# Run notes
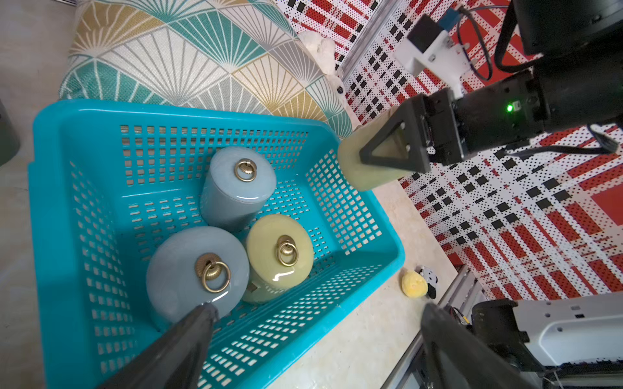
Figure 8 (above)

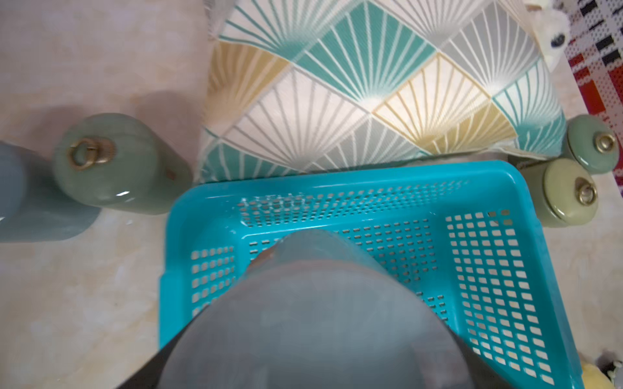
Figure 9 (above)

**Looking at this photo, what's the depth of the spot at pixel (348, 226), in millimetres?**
298 mm

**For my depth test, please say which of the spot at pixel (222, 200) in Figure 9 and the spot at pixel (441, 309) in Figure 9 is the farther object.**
the spot at pixel (441, 309) in Figure 9

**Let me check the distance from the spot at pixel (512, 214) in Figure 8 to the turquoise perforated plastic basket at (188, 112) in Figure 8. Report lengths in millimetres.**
734 mm

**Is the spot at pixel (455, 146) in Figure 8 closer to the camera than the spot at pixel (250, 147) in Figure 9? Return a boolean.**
false

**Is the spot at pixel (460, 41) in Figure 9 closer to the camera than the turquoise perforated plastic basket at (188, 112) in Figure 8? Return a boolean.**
true

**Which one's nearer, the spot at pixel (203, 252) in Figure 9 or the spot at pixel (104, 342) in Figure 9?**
the spot at pixel (203, 252) in Figure 9

